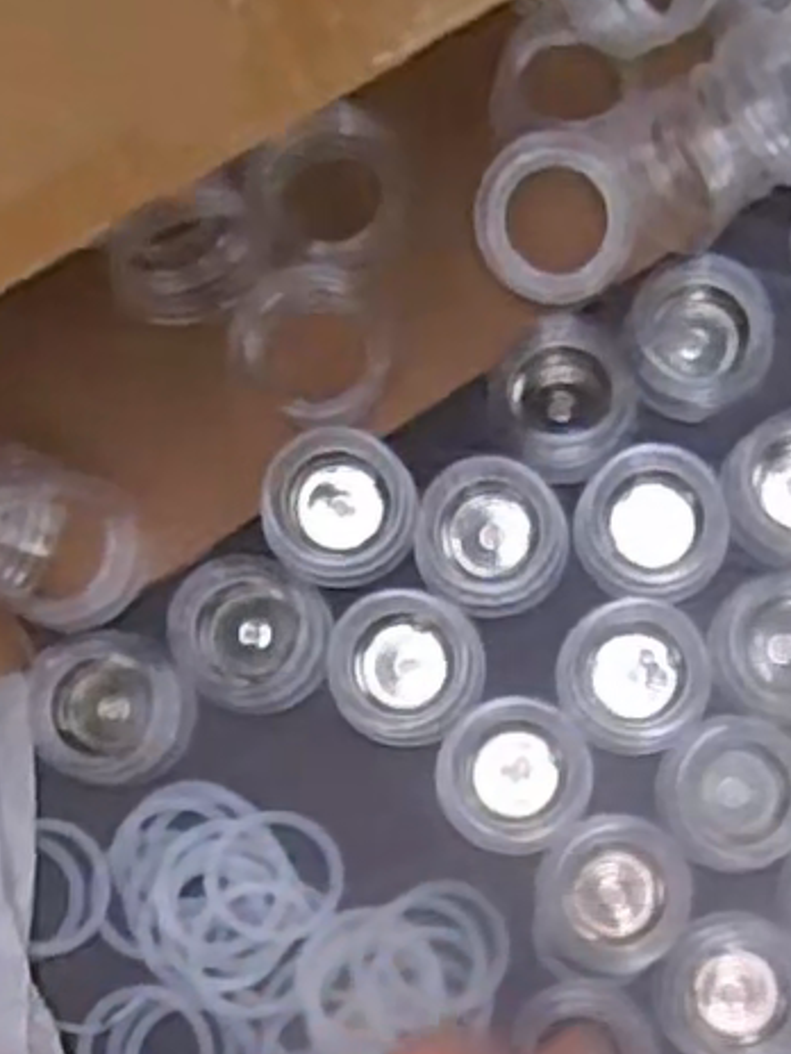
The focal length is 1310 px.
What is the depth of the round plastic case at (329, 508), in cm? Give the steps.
Edges: (338, 430), (338, 589)
True span ≈ 6.6 cm
Apparent span = 589 - 430 = 159 px
Distance = focal length · true span / apparent span = 1310 · 6.6 / 159 = 54.4 cm
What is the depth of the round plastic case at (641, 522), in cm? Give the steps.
Edges: (654, 442), (654, 597)
True span ≈ 6.5 cm
Apparent span = 597 - 442 = 155 px
Distance = focal length · true span / apparent span = 1310 · 6.5 / 155 = 54.9 cm
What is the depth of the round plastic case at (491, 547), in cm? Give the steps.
Edges: (491, 455), (491, 618)
True span ≈ 6.8 cm
Apparent span = 618 - 455 = 163 px
Distance = focal length · true span / apparent span = 1310 · 6.8 / 163 = 54.7 cm
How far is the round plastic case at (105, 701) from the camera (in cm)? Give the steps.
Edges: (32, 709), (196, 709)
True span ≈ 6.7 cm
Apparent span = 196 - 32 = 164 px
Distance = focal length · true span / apparent span = 1310 · 6.7 / 164 = 53.5 cm
